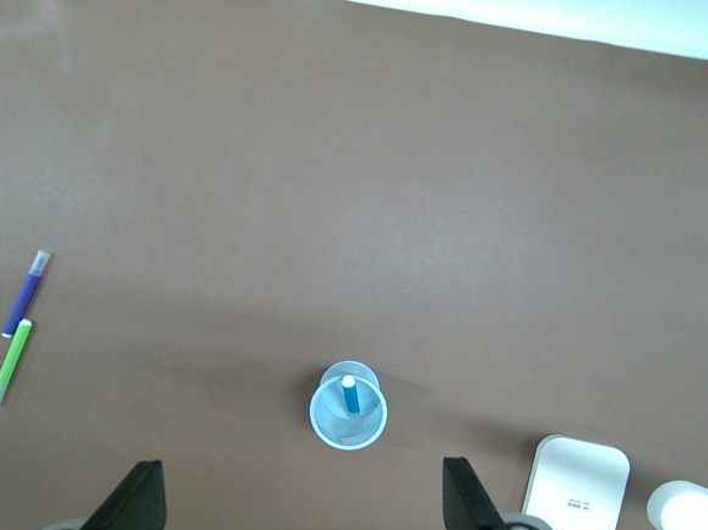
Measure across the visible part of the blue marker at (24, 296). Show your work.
Real span ≈ 13.1 cm
Opposite edges: (6, 337), (45, 251)
Span in the image = √((45 - 6)² + (337 - 251)²) = 94 px
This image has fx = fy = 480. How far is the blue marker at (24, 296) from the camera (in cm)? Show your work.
Distance = focal length × real span / span in the image = 480 × 13.1 / 94 = 66.9 cm
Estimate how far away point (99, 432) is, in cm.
66.4
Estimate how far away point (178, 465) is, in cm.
66.1
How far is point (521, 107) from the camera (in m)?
0.62
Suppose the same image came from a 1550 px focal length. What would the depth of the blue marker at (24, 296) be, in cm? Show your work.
Distance = focal length × real span / span in the image = 1550 × 13.1 / 94 = 216.0 cm
